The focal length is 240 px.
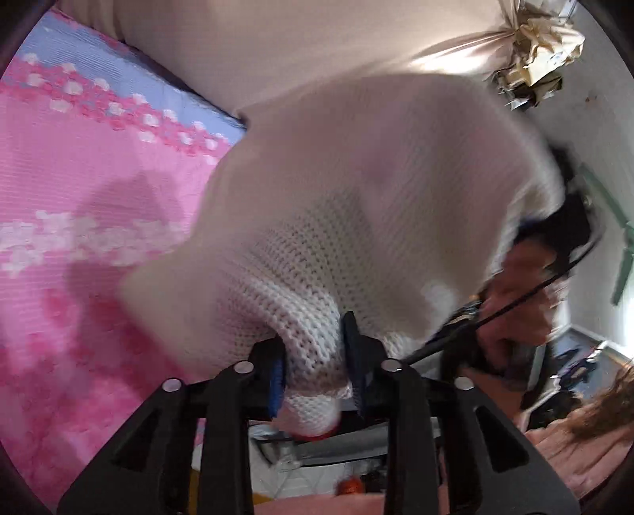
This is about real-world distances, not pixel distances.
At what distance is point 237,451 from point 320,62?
76.7 centimetres

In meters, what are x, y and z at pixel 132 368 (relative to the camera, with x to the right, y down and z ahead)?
(-0.179, 0.107, 0.166)

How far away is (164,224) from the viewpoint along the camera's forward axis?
30.0 cm

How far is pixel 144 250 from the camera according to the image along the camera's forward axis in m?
0.25

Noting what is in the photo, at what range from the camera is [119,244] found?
0.698 ft

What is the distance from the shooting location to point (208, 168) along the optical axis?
18.66 inches

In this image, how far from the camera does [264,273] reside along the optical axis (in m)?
0.10

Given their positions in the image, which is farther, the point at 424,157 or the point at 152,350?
the point at 152,350

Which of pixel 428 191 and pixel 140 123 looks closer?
pixel 428 191

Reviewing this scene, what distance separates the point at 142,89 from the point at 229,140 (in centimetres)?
32.2

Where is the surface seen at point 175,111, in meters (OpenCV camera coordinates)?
(-0.320, -0.331, 0.408)

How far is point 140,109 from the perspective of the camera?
0.994 ft

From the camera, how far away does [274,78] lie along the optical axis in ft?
1.78

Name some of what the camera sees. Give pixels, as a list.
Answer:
- pink rose bedcover [79,198]
- white knitted garment [357,198]

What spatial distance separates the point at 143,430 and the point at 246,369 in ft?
0.13

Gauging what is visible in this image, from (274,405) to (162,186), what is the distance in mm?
381

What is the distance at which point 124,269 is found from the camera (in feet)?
0.69

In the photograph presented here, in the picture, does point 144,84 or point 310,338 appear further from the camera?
point 144,84
